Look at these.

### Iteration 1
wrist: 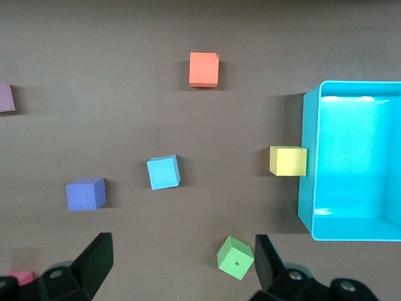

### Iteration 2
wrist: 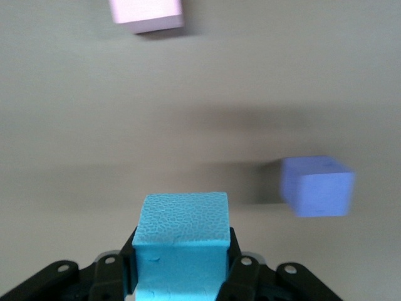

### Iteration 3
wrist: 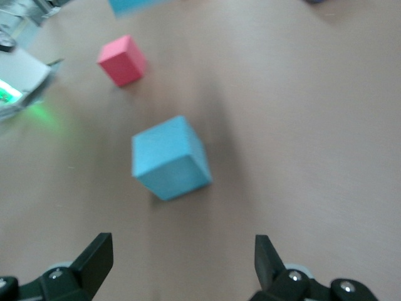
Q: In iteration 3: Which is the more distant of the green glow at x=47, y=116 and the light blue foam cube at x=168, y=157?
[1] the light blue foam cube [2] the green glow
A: [2] the green glow
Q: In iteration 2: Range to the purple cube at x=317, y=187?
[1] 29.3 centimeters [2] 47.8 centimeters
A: [1] 29.3 centimeters
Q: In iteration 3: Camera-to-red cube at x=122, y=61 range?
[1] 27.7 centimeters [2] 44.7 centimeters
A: [2] 44.7 centimeters
